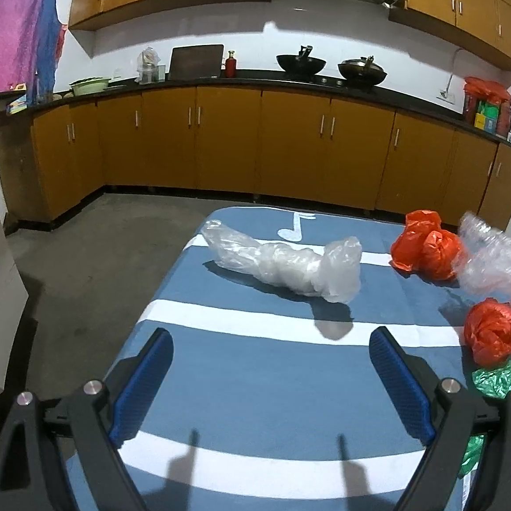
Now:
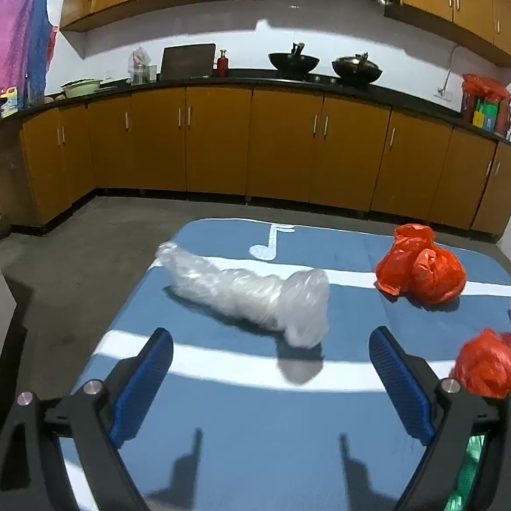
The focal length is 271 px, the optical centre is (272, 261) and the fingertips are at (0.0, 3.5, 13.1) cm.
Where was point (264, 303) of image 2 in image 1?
[303, 270]
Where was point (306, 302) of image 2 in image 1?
[345, 260]
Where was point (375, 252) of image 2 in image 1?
[389, 237]
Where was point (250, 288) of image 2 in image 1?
[290, 258]
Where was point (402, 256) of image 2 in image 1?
[414, 237]
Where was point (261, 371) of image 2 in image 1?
[300, 329]
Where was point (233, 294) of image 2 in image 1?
[274, 263]
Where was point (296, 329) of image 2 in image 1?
[335, 287]
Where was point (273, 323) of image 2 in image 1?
[309, 288]
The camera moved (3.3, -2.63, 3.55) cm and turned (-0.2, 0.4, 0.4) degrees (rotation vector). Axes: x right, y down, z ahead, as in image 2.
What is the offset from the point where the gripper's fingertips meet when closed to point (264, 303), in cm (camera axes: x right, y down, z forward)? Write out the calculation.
Same point in image 1: (303, 270)
Lens distortion: small
Corrected for the turn = (303, 270) rotated by (0.2, -0.4, -0.4) degrees = (301, 269)
Parallax in x = 301 - 264 = 37 px
Pixels from centre = 301 - 272 = 29 px
Depth = (focal length × move right - pixels from centre × move ahead) / parallax = (271 × 3.3 - 29 × 3.55) / 37 = (894.3 - 102.95) / 37 = 791.35 / 37 = 21.4 cm
Right of the camera = (x - centre x) × depth / focal length = (264 - 272) × 21.4 / 271 = -0.6 cm
Down from the camera = (y - centre y) × depth / focal length = (303 - 261) × 21.4 / 271 = 3.3 cm
From the fingertips = (right, down, depth) - fingertips = (-0.6, 3.3, 21.4) - (0.0, 3.5, 13.1) = (-0.6, -0.2, 8.3) cm
If I closed now, would that point be between the fingertips? no
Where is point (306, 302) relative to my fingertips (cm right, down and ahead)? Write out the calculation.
Same point in image 1: (345, 260)
Lens distortion: small
Corrected for the turn = (345, 260) rotated by (0.2, -0.4, -0.4) degrees = (343, 259)
Parallax in y = 259 - 302 = -43 px
Pixels from centre = 259 - 261 = -2 px
Depth = (focal length × move down - pixels from centre × move ahead) / parallax = (271 × (-2.63) - (-2) × 3.55) / (-43) = (-712.73 - (-7.1)) / (-43) = -705.63 / (-43) = 16.4 cm
Right of the camera = (x - centre x) × depth / focal length = (306 - 272) × 16.4 / 271 = 2.1 cm
Down from the camera = (y - centre y) × depth / focal length = (302 - 261) × 16.4 / 271 = 2.5 cm
From the fingertips = (right, down, depth) - fingertips = (2.1, 2.5, 16.4) - (0.0, 3.5, 13.1) = (2.1, -1.0, 3.3) cm
If I closed now, would that point be between the fingertips? no
